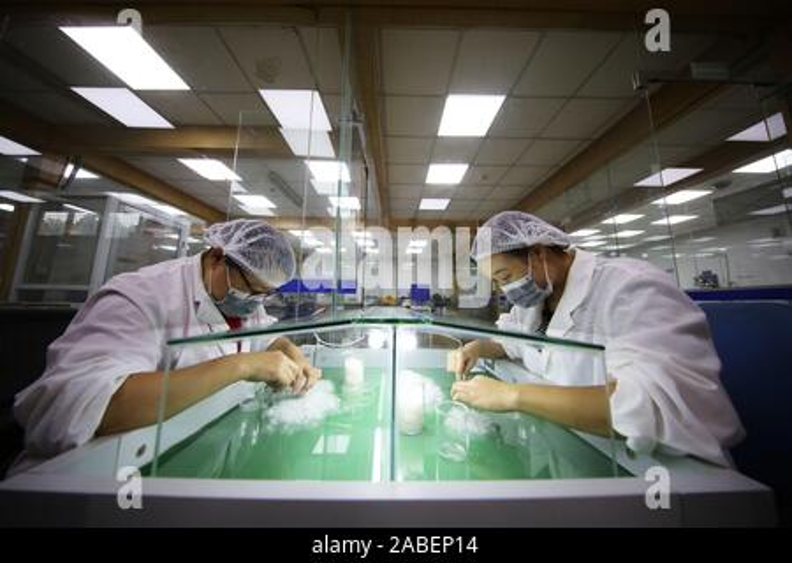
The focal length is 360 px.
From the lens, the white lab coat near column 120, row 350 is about 72.1 centimetres away.
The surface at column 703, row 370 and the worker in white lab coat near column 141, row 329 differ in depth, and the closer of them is the surface at column 703, row 370.
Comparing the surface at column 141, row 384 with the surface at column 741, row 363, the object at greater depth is the surface at column 741, row 363.
